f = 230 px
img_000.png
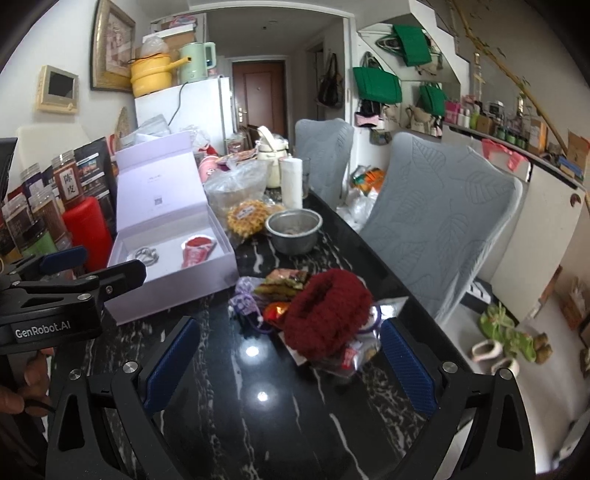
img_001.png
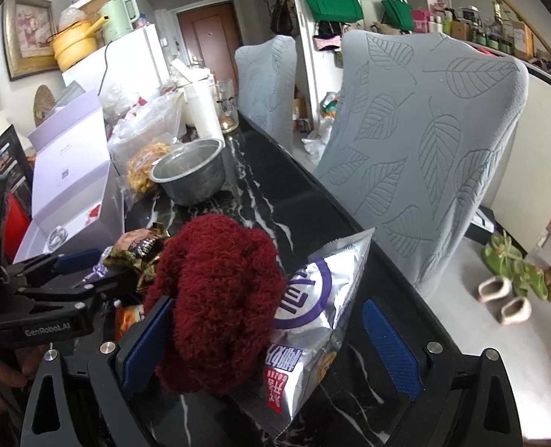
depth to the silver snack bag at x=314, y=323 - 11 cm
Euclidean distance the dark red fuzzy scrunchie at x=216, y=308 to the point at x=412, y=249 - 37 cm
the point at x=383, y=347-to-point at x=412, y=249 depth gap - 27 cm
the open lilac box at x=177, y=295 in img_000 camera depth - 30 cm
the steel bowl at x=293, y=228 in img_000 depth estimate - 43 cm
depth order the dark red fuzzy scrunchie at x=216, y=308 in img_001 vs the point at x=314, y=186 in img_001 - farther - The point at x=314, y=186 in img_001
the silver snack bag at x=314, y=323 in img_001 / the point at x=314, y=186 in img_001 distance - 18 cm
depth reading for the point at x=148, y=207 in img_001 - 30 cm
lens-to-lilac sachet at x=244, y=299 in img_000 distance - 26 cm
